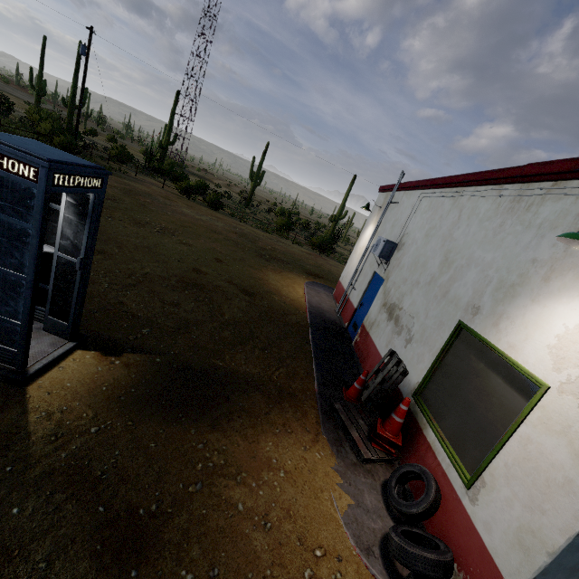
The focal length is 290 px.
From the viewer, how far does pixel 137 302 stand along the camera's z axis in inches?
248

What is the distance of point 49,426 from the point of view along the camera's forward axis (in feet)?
10.6

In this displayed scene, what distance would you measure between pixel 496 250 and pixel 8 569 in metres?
6.42

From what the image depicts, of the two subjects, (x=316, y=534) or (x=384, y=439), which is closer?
(x=316, y=534)

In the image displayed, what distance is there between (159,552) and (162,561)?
8 centimetres

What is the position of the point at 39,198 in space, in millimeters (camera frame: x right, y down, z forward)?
(-2542, -924, 2941)

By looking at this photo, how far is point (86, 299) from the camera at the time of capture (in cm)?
572

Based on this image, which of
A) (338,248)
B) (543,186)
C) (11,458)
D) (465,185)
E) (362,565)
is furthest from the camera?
(338,248)

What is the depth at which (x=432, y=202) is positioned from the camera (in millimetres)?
7133

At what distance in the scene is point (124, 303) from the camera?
6.09 meters

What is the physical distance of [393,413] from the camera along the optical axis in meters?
4.77

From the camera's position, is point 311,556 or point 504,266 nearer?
point 311,556

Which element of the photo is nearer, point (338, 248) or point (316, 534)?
point (316, 534)

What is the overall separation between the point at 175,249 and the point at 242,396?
7.52 meters

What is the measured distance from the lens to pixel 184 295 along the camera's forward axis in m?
7.55

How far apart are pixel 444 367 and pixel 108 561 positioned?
4.76 metres

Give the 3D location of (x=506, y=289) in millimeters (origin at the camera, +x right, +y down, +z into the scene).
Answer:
(3026, 6, 4043)

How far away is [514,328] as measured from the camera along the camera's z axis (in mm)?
3697

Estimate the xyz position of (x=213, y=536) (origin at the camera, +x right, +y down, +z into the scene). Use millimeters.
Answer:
(-759, 2477, 2908)

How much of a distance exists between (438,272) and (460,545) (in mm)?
4216

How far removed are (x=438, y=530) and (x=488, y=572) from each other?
2.51 ft

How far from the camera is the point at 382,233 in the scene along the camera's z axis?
9.85 meters

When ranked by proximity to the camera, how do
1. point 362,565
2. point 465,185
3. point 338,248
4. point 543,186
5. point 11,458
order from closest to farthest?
point 11,458 < point 362,565 < point 543,186 < point 465,185 < point 338,248
